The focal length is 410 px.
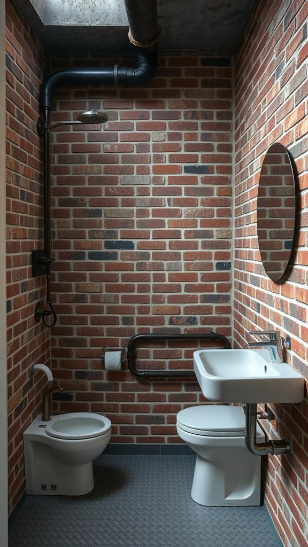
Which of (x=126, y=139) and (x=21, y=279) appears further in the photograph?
(x=126, y=139)

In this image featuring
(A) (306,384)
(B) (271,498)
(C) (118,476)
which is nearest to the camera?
(A) (306,384)

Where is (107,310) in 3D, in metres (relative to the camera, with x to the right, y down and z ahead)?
(-0.32, 0.26, 2.82)

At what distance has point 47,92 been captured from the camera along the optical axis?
258 cm

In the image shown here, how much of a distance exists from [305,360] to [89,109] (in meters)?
2.15

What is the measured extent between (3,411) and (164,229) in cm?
168

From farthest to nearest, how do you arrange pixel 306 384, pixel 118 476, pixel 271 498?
pixel 118 476 > pixel 271 498 > pixel 306 384

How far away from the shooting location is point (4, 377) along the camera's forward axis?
1.45 m

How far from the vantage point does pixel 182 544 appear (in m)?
1.92

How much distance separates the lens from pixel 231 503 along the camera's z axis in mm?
2209

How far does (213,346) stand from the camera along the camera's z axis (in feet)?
9.32

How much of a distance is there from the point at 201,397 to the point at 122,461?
674 millimetres

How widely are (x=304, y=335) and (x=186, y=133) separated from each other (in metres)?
1.75

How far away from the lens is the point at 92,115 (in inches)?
89.3

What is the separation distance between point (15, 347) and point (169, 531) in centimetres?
120

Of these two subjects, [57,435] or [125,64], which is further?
[125,64]

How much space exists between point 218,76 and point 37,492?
112 inches

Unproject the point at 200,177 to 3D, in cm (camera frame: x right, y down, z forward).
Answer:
(31, -66, 278)

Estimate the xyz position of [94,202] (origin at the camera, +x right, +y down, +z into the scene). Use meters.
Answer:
(-0.40, -0.49, 2.80)

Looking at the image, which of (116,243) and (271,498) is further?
(116,243)

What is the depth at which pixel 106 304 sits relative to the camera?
111 inches

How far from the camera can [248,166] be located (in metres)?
2.39

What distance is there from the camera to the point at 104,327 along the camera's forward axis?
2.83 m
